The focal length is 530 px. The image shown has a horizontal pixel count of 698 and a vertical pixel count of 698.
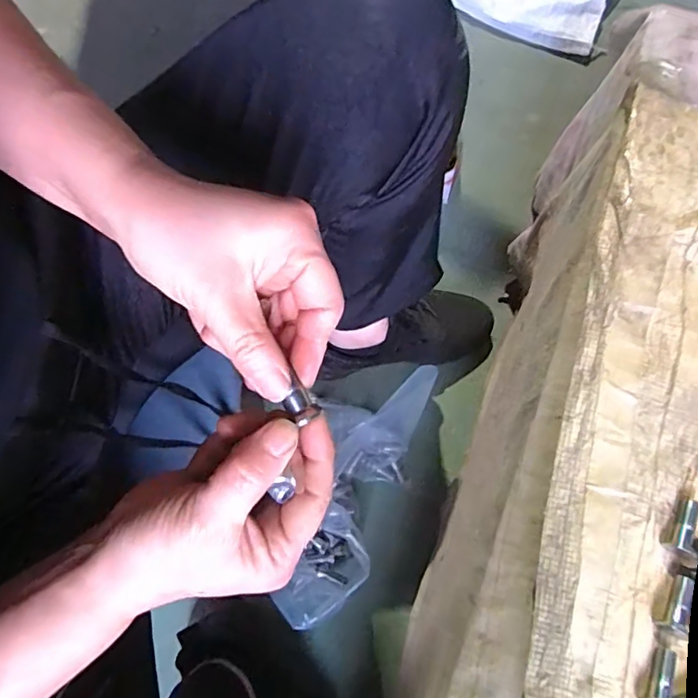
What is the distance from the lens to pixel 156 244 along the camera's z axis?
0.212 m

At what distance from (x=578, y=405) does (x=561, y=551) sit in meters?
0.093

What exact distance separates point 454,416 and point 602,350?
0.320 m

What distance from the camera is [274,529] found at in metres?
0.238

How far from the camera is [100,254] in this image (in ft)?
1.229

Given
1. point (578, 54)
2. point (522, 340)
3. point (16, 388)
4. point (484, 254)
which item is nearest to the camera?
point (16, 388)

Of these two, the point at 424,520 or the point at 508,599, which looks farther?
the point at 424,520

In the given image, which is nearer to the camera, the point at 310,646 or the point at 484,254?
the point at 310,646

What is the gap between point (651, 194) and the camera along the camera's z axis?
37.6 centimetres

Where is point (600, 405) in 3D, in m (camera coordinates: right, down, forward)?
(0.167, 0.038, 0.347)

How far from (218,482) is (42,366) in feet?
0.511

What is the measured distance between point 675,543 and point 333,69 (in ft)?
1.179

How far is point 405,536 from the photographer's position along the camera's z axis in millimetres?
640

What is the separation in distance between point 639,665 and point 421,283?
0.354 m

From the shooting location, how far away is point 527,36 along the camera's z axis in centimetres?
81.9

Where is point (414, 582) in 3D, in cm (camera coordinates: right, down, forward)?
(7.7, 27.5, 61.7)

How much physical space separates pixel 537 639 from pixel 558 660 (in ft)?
0.058

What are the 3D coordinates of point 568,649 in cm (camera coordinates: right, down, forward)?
(13.0, 17.8, 30.8)

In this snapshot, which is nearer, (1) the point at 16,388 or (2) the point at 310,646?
(1) the point at 16,388

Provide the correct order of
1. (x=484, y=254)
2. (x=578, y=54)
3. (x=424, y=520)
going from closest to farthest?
(x=424, y=520), (x=484, y=254), (x=578, y=54)

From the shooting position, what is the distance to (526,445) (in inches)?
14.96

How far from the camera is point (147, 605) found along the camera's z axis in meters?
0.232

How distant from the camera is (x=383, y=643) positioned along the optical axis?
0.588 metres
